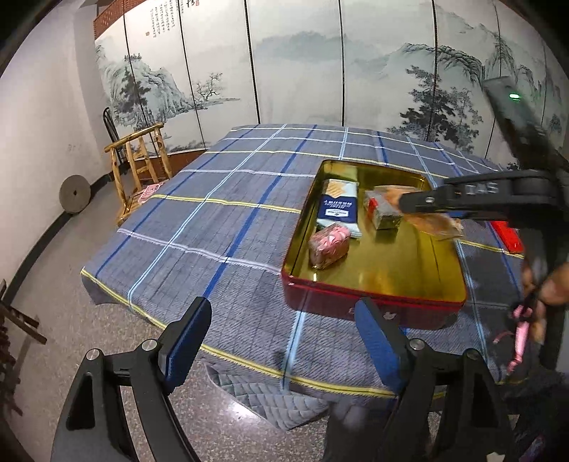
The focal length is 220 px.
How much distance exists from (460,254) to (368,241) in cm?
14.2

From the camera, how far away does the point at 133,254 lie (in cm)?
27.8

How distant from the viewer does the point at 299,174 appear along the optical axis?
39.8cm

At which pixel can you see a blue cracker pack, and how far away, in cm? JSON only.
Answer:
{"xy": [338, 209], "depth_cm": 28.3}

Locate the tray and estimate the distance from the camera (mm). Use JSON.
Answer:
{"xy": [373, 280], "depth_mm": 221}

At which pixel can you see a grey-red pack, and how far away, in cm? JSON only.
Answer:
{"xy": [382, 213], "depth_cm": 25.9}

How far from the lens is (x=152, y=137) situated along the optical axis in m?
1.41

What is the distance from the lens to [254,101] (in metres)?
1.09

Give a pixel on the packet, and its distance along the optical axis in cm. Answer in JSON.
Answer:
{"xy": [434, 224], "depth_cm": 16.6}

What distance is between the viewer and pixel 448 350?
149 mm

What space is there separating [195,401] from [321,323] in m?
0.75

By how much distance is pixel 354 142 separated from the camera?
52.2 cm

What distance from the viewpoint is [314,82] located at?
92.8cm

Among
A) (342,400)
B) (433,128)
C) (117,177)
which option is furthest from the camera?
(117,177)

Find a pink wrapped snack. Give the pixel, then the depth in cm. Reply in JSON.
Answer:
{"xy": [327, 243], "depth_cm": 22.0}

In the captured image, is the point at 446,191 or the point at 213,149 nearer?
the point at 446,191

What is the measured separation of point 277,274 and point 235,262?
0.05 meters

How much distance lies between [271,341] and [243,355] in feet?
0.10

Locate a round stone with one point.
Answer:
(74, 193)

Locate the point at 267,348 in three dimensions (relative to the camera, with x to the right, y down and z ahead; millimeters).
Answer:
(-14, 95, 179)

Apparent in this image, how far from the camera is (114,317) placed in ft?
2.83

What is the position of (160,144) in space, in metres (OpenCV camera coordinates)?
(-0.708, -0.558, 1.028)

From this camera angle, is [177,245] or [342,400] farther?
[177,245]
